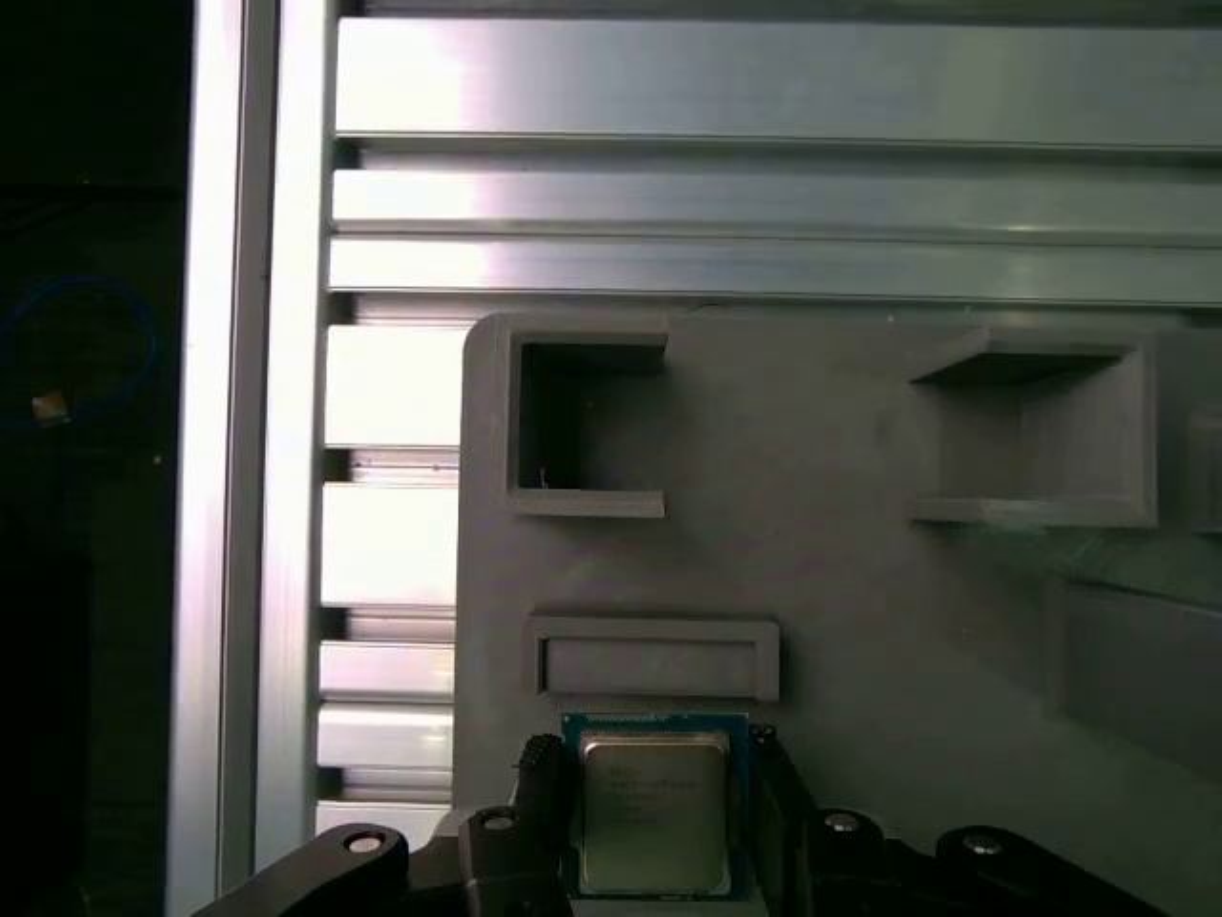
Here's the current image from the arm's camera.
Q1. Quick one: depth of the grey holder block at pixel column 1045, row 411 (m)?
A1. 0.167 m.

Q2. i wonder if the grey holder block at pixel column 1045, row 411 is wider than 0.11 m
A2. No.

